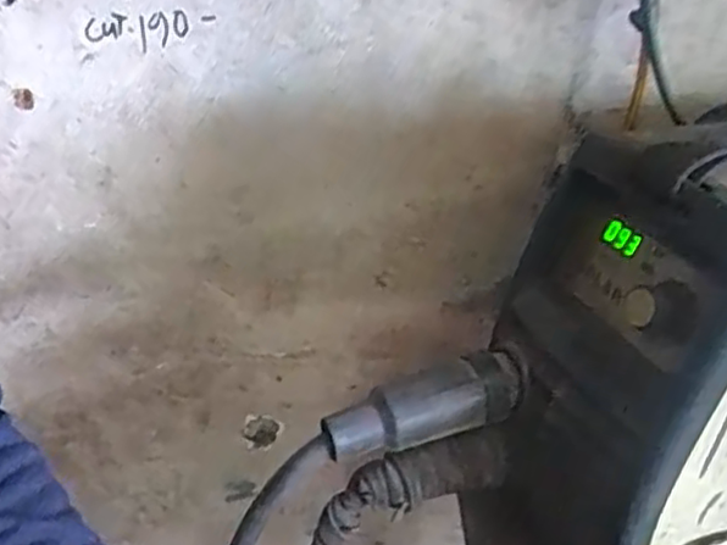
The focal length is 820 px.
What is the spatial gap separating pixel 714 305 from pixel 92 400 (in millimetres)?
529

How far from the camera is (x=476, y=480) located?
449 mm

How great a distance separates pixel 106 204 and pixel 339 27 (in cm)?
21.7

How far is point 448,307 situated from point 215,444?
246mm

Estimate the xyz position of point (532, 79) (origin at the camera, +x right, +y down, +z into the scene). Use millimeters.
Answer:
(119, -136, 573)

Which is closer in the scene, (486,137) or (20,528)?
(20,528)

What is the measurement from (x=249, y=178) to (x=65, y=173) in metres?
0.132

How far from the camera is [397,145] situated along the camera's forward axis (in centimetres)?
59.1

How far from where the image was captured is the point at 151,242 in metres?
0.618

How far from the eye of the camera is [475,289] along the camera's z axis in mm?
639

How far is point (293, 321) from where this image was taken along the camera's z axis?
2.141ft

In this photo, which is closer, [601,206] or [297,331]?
[601,206]

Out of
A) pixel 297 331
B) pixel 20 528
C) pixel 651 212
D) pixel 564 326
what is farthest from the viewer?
pixel 297 331

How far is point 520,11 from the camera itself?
0.537 m

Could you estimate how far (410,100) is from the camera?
57.9cm

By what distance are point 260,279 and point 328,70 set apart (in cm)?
17.5

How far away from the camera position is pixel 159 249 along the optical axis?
24.48 inches

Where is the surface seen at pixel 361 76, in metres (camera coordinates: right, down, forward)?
(-0.001, -0.136, 0.562)

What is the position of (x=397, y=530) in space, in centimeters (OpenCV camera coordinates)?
(3.2, 24.7, 78.3)

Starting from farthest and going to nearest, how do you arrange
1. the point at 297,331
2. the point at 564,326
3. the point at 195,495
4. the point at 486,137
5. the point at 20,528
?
1. the point at 195,495
2. the point at 297,331
3. the point at 486,137
4. the point at 564,326
5. the point at 20,528

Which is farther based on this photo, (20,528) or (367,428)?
(367,428)

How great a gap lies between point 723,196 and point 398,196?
11.69 inches

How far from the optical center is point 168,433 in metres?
0.716
